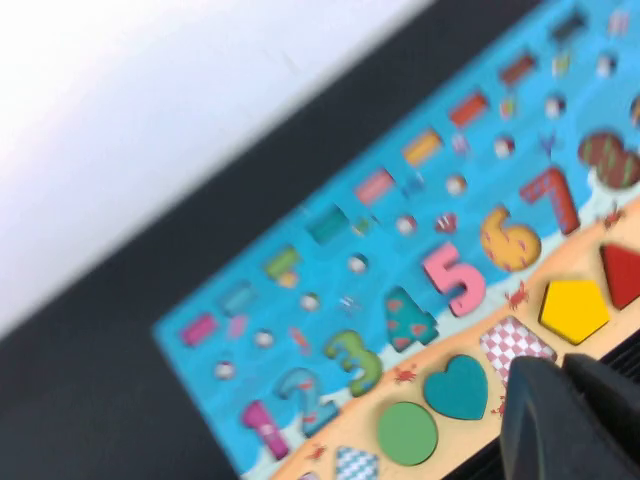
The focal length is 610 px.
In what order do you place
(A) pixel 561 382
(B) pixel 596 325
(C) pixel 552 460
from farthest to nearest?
1. (B) pixel 596 325
2. (A) pixel 561 382
3. (C) pixel 552 460

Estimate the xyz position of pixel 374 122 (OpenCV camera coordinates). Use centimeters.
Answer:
(3.8, -9.0, 44.3)

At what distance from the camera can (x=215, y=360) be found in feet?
1.36

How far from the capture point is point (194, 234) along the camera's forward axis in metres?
0.45

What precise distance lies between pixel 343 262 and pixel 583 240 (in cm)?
15.3

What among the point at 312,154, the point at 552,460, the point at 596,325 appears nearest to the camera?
the point at 552,460

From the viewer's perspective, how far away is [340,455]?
0.38 meters

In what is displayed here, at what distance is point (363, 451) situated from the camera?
0.38 metres

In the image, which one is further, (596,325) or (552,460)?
(596,325)

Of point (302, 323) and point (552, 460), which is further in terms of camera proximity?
point (302, 323)

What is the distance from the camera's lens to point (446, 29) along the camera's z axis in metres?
0.45

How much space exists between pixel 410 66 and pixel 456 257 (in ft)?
0.50

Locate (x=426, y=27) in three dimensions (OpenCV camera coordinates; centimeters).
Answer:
(7.8, -16.4, 45.9)

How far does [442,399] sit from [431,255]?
0.304 ft

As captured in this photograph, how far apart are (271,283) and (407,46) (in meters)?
0.20

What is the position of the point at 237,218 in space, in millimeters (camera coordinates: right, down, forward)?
(-62, -20, 445)

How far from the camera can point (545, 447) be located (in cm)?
8.1

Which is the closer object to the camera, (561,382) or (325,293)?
(561,382)

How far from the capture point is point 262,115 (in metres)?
0.45

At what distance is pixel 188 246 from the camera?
0.45 metres

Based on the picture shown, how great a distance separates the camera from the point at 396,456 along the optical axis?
1.200 feet

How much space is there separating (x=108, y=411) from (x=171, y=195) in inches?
6.33

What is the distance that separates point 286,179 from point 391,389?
168mm
